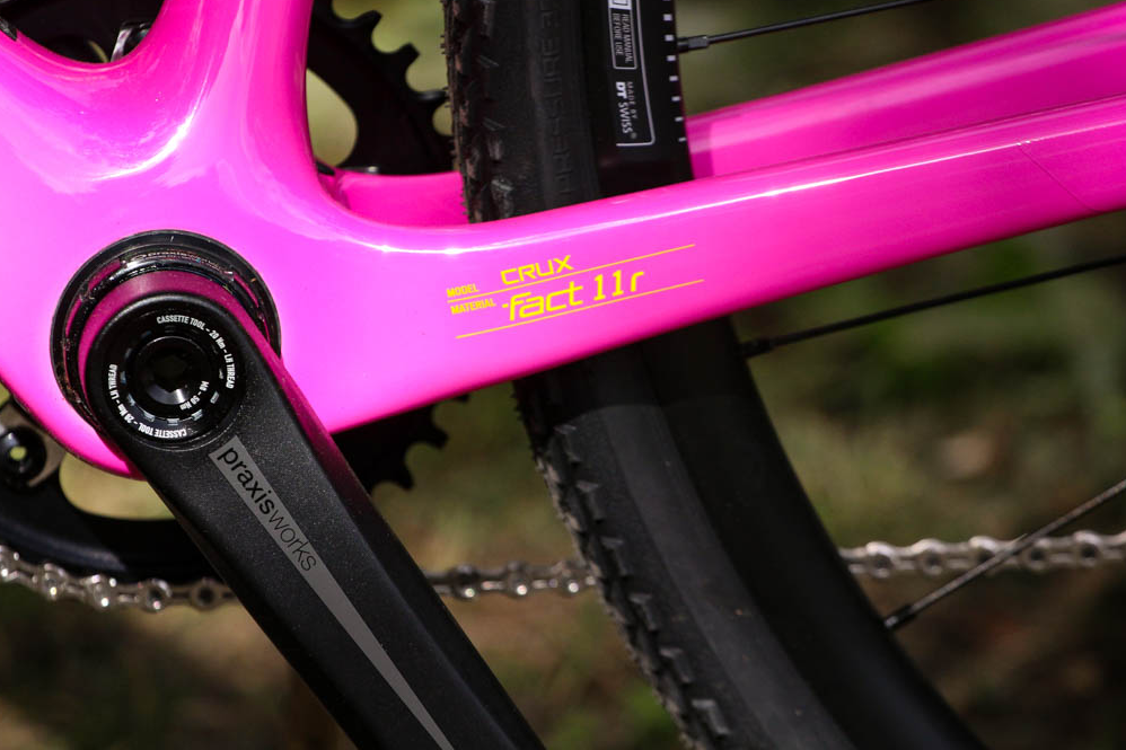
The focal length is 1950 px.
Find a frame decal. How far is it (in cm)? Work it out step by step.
Location: (561, 289)
Edges: (449, 308), (702, 279)
Size in pixels = √((702 - 449)² + (308 - 279)²) = 255 px
Actual size ≈ 7.2 cm
Distance from the camera = focal length × actual size / size in pixels = 1950 × 7.2 / 255 = 55.1 cm
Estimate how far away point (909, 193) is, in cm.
55.1
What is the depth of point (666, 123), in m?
0.582
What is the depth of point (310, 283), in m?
0.560
